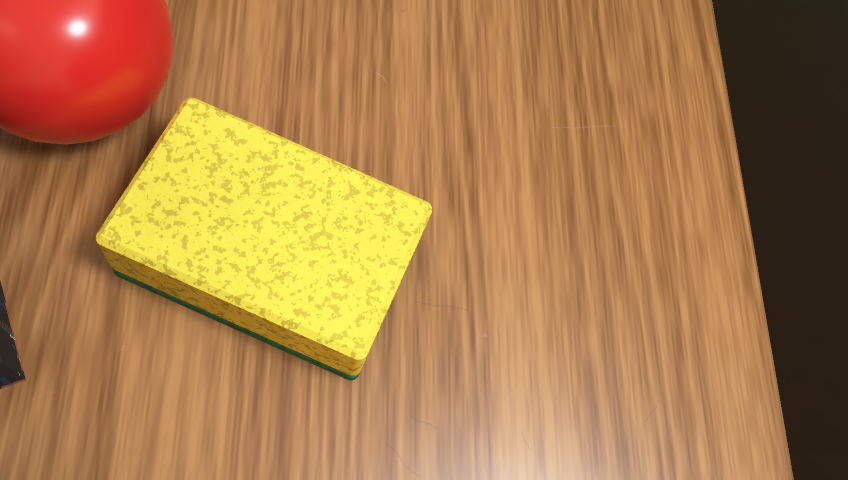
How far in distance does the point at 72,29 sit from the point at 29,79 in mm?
19

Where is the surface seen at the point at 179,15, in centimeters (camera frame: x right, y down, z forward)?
(-9.2, -8.5, 30.3)

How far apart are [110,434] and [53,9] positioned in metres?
0.125

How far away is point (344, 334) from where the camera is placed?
23.5 cm

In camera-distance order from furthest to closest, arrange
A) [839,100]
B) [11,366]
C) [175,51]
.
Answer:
[839,100], [175,51], [11,366]

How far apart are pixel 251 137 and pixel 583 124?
0.434ft

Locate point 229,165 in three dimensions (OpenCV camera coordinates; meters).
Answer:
(-0.060, -0.023, 0.249)

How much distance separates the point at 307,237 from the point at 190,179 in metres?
0.040

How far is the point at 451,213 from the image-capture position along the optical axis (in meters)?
0.290

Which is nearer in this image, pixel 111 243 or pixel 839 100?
pixel 111 243

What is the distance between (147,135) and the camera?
0.925ft

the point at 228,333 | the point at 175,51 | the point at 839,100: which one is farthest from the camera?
the point at 839,100

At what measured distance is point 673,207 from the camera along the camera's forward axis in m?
0.306

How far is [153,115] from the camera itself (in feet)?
0.935

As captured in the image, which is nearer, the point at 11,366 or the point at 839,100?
the point at 11,366

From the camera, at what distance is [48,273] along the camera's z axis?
25.8 cm

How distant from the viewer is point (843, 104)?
1.549 feet

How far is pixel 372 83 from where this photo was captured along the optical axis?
30.5 centimetres

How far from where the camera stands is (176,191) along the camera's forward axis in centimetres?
24.3

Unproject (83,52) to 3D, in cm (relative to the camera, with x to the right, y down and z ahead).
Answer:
(-9.7, -5.4, 22.9)

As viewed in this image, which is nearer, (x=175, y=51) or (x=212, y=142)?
(x=212, y=142)

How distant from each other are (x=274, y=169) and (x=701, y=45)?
19.6 cm

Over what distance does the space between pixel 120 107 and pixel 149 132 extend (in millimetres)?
36
